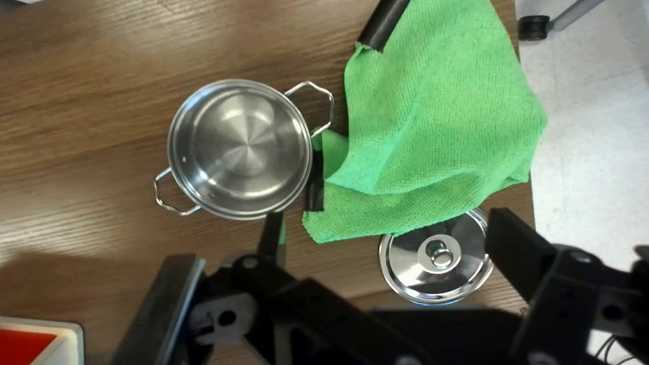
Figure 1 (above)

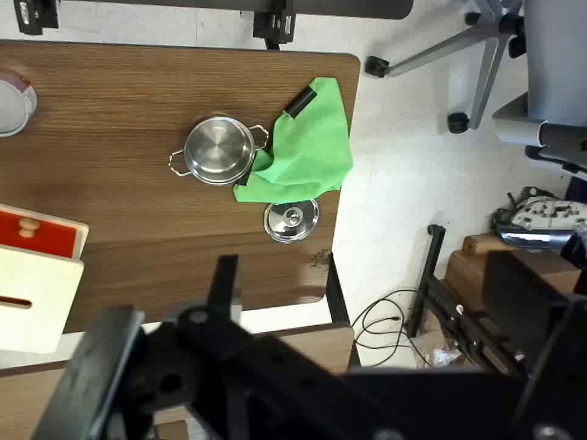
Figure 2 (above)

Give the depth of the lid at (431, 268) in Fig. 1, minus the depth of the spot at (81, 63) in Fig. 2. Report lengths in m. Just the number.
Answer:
-0.233
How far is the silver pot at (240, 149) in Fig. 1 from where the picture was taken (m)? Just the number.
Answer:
0.291
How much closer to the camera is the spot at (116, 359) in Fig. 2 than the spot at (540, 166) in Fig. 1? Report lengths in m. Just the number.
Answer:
0.986
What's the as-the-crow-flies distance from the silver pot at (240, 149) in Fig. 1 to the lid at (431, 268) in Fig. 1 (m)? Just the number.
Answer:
0.190
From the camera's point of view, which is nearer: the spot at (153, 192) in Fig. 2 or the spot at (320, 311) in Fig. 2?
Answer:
spot at (153, 192) in Fig. 2
